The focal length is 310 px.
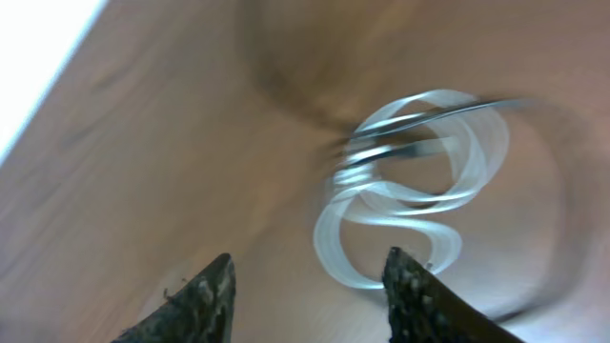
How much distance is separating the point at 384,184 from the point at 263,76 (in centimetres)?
16.5

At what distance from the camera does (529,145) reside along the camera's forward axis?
25.0 centimetres

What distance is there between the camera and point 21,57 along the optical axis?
37.2 cm

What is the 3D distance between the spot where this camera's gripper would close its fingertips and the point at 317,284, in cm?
20.8

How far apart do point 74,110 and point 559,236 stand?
0.535m

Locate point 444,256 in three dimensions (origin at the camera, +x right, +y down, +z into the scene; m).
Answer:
(0.121, 0.074, 0.261)

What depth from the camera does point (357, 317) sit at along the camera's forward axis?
0.277 meters

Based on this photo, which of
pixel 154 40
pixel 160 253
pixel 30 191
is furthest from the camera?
pixel 30 191

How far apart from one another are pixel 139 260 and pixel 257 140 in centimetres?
19.4

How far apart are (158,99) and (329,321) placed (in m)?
0.303

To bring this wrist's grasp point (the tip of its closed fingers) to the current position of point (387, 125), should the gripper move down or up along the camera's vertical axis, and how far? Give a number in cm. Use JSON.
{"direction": "up", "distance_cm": 7.6}

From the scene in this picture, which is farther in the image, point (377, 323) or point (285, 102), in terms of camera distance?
point (285, 102)

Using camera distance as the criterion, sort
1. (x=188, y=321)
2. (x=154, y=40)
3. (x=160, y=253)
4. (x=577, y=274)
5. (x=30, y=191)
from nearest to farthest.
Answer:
(x=188, y=321), (x=577, y=274), (x=160, y=253), (x=154, y=40), (x=30, y=191)

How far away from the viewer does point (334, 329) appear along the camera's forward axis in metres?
0.282

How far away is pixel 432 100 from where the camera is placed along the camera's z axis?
274 millimetres

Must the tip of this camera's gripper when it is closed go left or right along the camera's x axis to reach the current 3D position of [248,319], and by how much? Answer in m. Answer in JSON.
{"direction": "left", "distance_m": 0.053}

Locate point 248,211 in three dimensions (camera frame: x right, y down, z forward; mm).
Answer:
(-55, 42, 315)

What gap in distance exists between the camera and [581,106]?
0.242 metres

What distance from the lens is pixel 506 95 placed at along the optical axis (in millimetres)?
258

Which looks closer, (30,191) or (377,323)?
(377,323)

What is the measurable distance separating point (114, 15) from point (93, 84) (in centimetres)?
9.1

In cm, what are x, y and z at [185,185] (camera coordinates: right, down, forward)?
(-12.8, 1.7, 33.9)

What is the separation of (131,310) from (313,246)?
0.226 metres

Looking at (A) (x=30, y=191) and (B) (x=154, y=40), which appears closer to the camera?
(B) (x=154, y=40)

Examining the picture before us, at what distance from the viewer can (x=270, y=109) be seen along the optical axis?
0.318 m

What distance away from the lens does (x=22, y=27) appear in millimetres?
354

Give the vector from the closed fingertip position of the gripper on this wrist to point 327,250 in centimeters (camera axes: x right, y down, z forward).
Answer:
(2.4, 4.0, 19.5)
